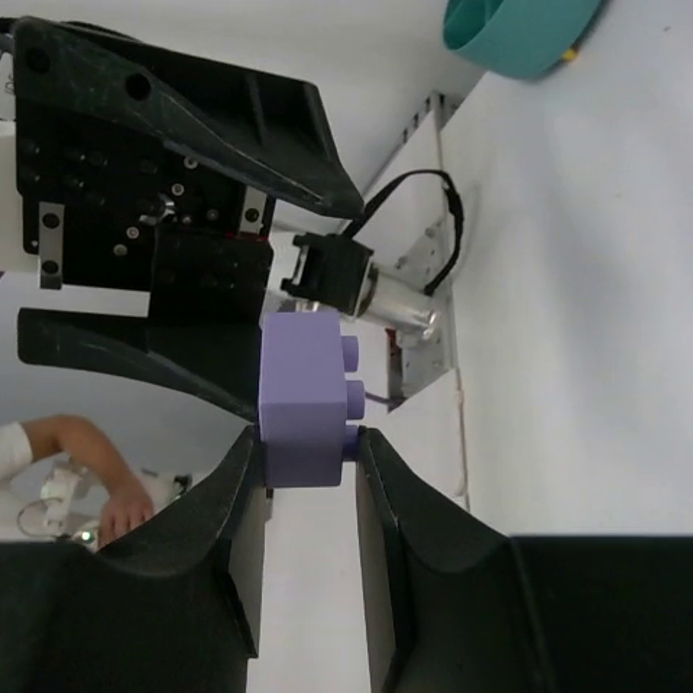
[request] Check the length of the pale purple lego at (x=308, y=398). Answer in mm. A rough figure will do. Digits only.
[reply] 43
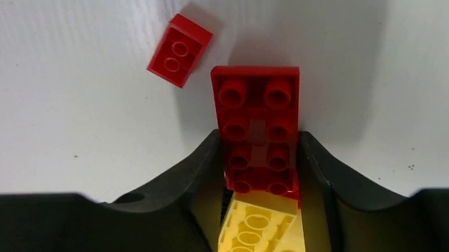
[request] Check the length of the red lego at (x=184, y=40). Answer in mm. A rough figure will do. Digits only.
[reply] 26
